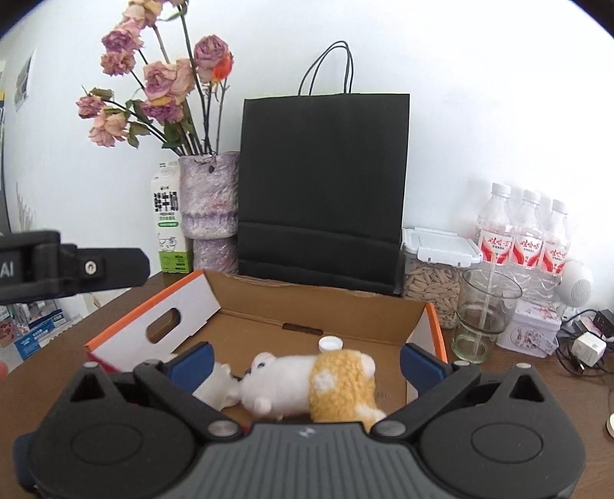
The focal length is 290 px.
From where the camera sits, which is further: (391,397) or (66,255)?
(391,397)

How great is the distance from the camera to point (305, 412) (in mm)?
226

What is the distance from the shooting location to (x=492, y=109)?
1.096 ft

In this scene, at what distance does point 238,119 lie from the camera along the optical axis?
47.9cm

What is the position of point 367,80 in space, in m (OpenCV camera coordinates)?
(0.098, -0.329, 0.387)

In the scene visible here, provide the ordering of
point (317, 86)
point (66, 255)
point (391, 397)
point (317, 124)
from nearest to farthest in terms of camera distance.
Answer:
point (66, 255) → point (391, 397) → point (317, 124) → point (317, 86)

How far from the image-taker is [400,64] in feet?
1.171

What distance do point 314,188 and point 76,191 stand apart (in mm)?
965

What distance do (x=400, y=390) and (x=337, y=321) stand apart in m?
0.129

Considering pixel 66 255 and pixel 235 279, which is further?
pixel 235 279

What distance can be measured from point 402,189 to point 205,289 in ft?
1.015

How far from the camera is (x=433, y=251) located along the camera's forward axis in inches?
13.84

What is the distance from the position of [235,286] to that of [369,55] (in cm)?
44.0

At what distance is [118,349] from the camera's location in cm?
25.0

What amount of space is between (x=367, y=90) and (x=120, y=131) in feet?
1.392

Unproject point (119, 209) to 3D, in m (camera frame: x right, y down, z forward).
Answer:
(-0.568, -0.203, 0.702)

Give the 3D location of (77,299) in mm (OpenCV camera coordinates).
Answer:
(-1134, 111, 1056)

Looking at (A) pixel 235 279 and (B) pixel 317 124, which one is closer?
(B) pixel 317 124

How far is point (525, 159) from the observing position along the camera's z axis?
34.4cm

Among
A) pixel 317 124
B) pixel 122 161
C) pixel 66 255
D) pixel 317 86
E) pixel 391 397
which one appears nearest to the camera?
pixel 66 255

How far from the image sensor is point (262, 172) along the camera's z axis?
0.403 metres

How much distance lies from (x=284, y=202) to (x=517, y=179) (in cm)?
39.1

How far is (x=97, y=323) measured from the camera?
38.0cm
